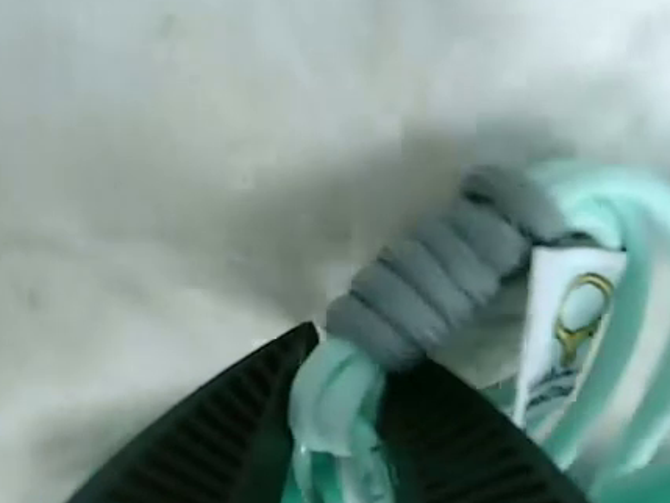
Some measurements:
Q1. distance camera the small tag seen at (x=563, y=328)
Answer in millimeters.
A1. ~109 millimeters.

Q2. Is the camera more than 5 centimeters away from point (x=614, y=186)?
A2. Yes.

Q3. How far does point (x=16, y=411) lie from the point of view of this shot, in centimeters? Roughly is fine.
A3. ~13 centimeters.

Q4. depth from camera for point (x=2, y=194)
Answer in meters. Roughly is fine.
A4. ~0.12 meters.

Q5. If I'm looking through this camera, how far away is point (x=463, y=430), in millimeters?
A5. ~100 millimeters.

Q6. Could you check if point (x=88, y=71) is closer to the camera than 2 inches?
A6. No.

